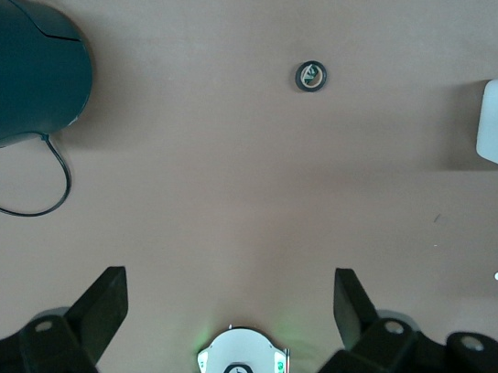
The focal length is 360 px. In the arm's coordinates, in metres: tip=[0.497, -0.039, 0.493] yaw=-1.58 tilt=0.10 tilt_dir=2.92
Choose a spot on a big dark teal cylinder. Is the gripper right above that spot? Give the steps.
Big dark teal cylinder: pixel (13, 63)
Going straight down, the gripper lands at: (252, 140)
Offset right in the picture ≈ -0.288 m
Offset up in the picture ≈ 0.131 m
Picture right, in the arm's axes = (cos(yaw), sin(yaw)) = (cos(-1.58), sin(-1.58)) = (-0.009, -1.000)
Picture up, in the arm's axes = (-sin(yaw), cos(yaw)) = (1.000, -0.009)
Move = offset right × picture right + offset up × picture up = -0.288 × (-0.009, -1.000) + 0.131 × (1.000, -0.009) = (0.134, 0.287) m
New position = tip + move = (0.497, -0.039) + (0.134, 0.287) = (0.631, 0.248) m
Length of the move = √(0.134² + 0.287²) = 0.317 m
Lined up (within 0.02 m)? 0.317 ≥ 0.02, so no
